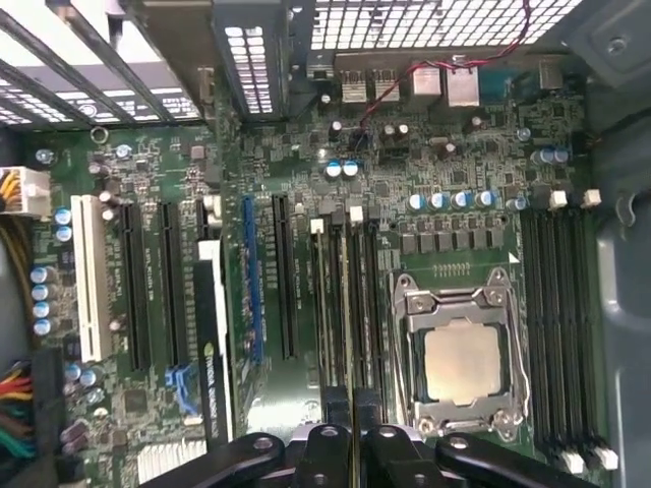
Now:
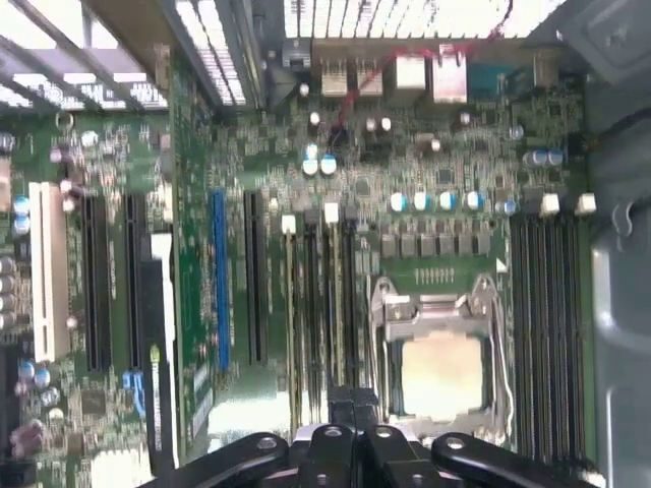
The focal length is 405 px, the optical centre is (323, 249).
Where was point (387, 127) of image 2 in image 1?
[404, 132]
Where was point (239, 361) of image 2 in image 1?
[272, 356]
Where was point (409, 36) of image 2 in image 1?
[425, 45]
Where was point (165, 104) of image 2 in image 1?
[194, 115]
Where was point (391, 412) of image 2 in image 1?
[415, 398]
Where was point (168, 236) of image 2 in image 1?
[216, 240]
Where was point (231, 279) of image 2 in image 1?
[262, 278]
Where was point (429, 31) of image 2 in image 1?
[444, 40]
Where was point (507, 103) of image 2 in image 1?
[514, 105]
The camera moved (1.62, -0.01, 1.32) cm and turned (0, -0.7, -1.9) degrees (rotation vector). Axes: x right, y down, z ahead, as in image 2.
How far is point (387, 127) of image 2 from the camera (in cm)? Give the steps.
Same point in image 1: (404, 132)
Lens distortion: small
Corrected for the turn = (404, 132) rotated by (0, 0.7, 1.9) degrees = (413, 135)
Shift in x = 413 - 387 = 26 px
Pixels from centre = 413 - 323 = 90 px
Depth = (focal length * move right - pixels from centre * move ahead) / shift = (405 * 1.62 - 90 * 1.32) / 26 = (656.1 - 118.8) / 26 = 537.3 / 26 = 20.7 cm
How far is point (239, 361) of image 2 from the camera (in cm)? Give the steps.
Same point in image 1: (272, 356)
Lens distortion: small
Corrected for the turn = (272, 356) rotated by (0, 0.7, 1.9) degrees = (274, 354)
Shift in x = 274 - 239 = 35 px
Pixels from centre = 274 - 323 = -49 px
Depth = (focal length * move right - pixels from centre * move ahead) / shift = (405 * 1.62 - (-49) * 1.32) / 35 = (656.1 - (-64.68)) / 35 = 720.78 / 35 = 20.6 cm
